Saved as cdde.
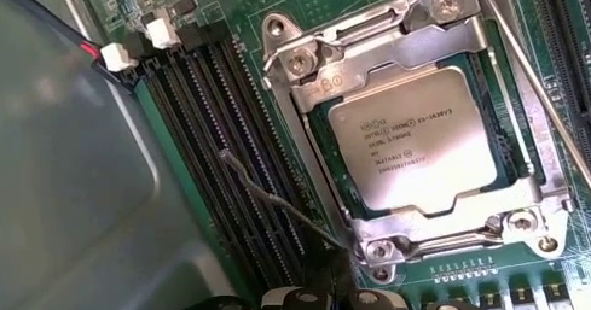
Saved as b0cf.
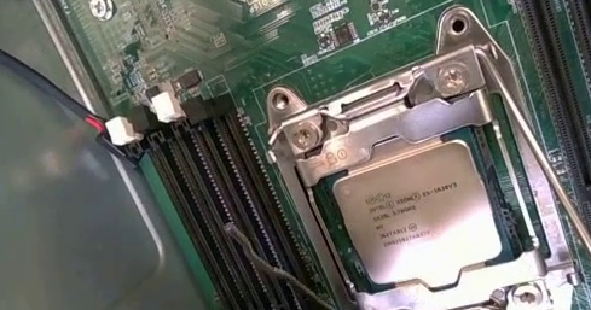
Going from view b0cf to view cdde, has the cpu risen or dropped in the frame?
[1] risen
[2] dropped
[1]
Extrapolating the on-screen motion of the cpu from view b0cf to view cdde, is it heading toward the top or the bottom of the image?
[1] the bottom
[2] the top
[2]
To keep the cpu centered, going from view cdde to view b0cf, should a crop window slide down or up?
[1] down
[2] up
[1]
